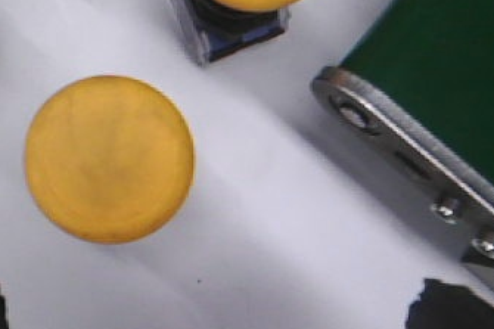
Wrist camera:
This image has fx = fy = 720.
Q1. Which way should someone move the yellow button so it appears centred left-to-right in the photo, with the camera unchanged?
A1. right

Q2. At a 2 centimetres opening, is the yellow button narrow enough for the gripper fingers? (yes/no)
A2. No

